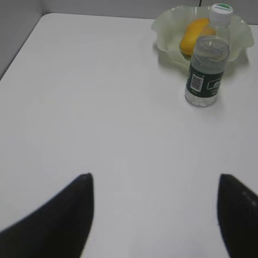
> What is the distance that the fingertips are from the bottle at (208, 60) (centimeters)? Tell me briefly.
Straight-line range from the fingertips to the bottle at (208, 60): 33.4 cm.
